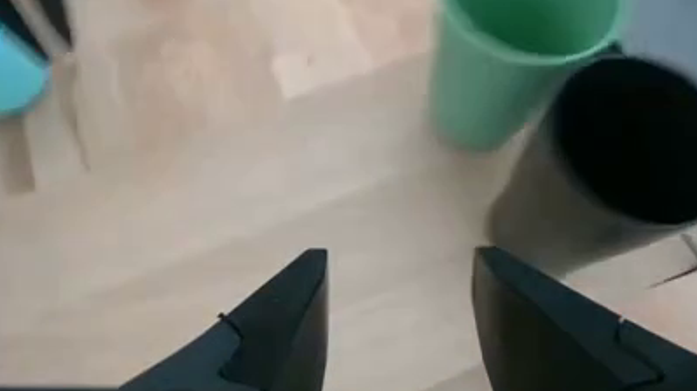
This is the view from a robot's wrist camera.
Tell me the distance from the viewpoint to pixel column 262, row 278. 12.9 inches
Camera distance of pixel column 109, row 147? 20.1 inches
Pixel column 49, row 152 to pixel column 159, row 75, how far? 4.8 inches
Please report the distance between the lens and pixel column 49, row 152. 20.0 inches
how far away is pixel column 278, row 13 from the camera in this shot 22.3 inches
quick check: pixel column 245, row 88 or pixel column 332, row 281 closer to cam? pixel column 332, row 281
